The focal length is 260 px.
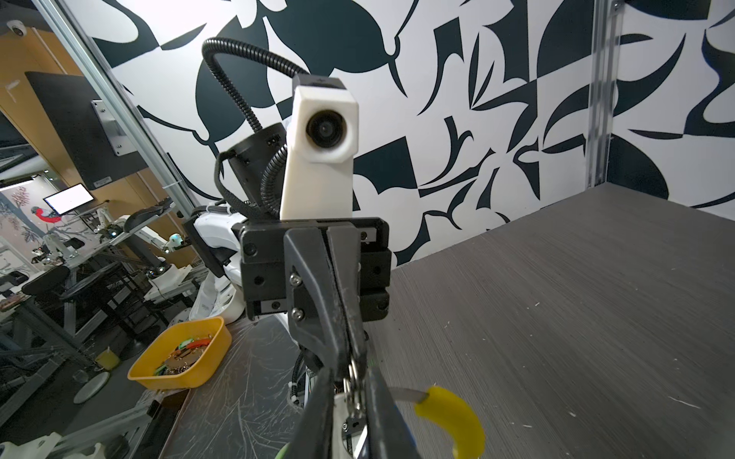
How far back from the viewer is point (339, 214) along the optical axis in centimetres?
17.4

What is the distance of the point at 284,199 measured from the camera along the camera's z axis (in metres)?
0.161

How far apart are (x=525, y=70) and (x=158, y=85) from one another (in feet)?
2.659

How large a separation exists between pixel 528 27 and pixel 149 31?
0.782m

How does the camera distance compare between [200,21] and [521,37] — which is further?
[521,37]

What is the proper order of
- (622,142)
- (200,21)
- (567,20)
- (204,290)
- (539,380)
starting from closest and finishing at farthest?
(539,380) < (200,21) < (567,20) < (622,142) < (204,290)

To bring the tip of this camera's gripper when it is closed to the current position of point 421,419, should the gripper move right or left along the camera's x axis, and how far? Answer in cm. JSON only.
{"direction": "right", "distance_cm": 11.0}

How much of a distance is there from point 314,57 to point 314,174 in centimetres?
50.0

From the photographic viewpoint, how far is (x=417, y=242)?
766mm

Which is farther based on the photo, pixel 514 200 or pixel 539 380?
pixel 514 200

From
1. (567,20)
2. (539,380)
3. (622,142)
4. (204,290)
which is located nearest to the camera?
(539,380)

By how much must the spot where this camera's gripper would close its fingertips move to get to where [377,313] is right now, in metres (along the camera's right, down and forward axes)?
(0.020, 0.004, 0.089)

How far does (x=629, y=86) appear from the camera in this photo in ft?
1.890

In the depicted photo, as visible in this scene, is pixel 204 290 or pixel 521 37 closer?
pixel 521 37

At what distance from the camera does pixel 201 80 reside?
21.27 inches

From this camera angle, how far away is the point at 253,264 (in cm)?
15.8

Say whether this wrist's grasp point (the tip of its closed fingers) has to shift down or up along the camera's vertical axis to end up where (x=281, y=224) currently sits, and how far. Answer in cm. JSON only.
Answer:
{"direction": "up", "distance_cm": 5.5}

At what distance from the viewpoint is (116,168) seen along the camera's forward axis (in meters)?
0.609

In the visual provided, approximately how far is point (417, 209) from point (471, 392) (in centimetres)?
43.4

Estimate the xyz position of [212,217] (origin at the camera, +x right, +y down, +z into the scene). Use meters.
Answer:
(-0.243, -0.025, 0.457)

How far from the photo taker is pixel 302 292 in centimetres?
15.5

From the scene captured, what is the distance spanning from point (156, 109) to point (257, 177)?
520mm

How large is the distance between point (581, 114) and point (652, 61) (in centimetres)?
13.8

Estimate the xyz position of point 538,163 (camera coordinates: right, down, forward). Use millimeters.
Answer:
(509, -172, 697)

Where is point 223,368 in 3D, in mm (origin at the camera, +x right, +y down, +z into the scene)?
(-308, 312, 630)

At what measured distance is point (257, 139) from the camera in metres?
0.211

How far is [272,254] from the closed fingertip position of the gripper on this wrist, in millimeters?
87
